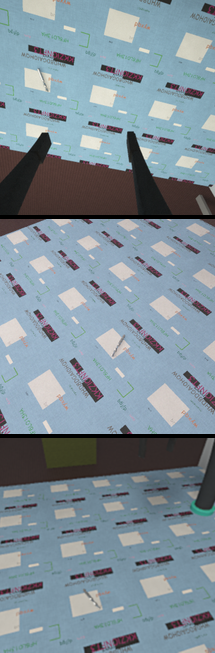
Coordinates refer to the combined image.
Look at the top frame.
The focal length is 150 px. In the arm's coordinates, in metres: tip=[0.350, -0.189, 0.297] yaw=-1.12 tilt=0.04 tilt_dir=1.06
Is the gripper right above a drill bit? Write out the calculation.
Drill bit: at (42, 79)
Where the gripper would land: (105, 60)
Gap right in the image ≈ -0.179 m
Gap up in the image ≈ -0.050 m
Image right, in the arm's axes = (cos(yaw), sin(yaw)) = (cos(-1.12), sin(-1.12)) = (0.436, -0.900)
Image up, in the arm's axes = (-sin(yaw), cos(yaw)) = (0.900, 0.436)
Move = gap right × image right + gap up × image up = -0.179 × (0.436, -0.900) + (-0.050) × (0.900, 0.436) = (-0.123, 0.139) m
Target = tip + move = (0.350, -0.189) + (-0.123, 0.139) = (0.227, -0.050) m
Distance to move = √((-0.123)² + 0.139²) = 0.186 m
Lined up (within 0.02 m)? 0.186 ≥ 0.02, so no
